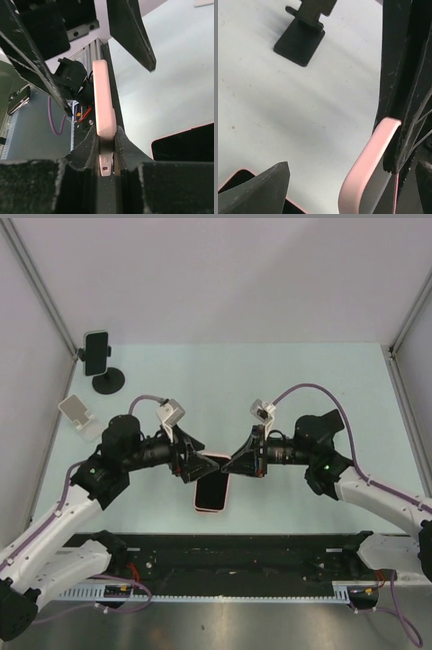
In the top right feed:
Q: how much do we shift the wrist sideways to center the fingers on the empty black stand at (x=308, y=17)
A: left: 0.077 m
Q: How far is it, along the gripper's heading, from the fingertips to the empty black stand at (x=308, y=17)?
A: 0.346 m
